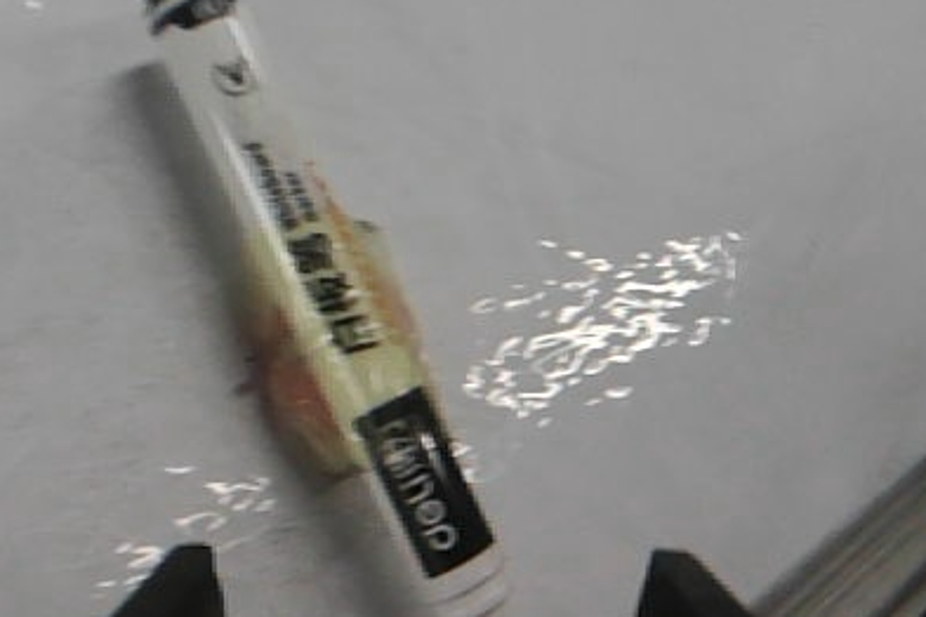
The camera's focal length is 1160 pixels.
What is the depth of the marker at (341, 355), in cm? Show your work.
True size ≈ 2.5 cm
Opposite edges: (270, 384), (408, 329)
Size in pixels = √((408 - 270)² + (384 - 329)²) = 149 px
Depth = focal length · true size / size in pixels = 1160 · 2.5 / 149 = 19.5 cm
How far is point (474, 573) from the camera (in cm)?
18.3
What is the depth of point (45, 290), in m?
0.181
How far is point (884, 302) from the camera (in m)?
0.269
